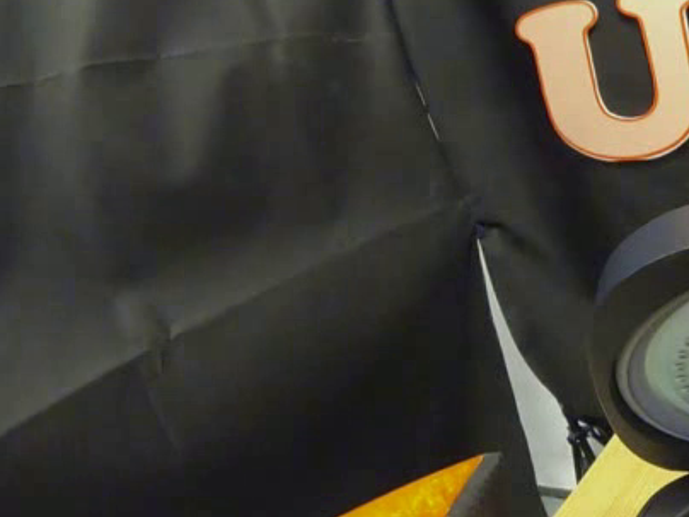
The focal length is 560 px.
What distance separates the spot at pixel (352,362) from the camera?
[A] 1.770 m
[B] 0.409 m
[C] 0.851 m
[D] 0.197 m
C
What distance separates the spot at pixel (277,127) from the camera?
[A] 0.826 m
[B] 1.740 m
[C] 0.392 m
A
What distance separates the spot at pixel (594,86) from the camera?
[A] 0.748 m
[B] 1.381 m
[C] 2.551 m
A
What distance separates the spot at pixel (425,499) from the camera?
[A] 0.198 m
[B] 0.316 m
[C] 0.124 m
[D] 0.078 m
C
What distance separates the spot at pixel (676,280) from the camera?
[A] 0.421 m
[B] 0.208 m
B
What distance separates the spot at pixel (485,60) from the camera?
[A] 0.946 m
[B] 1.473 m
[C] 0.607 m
A
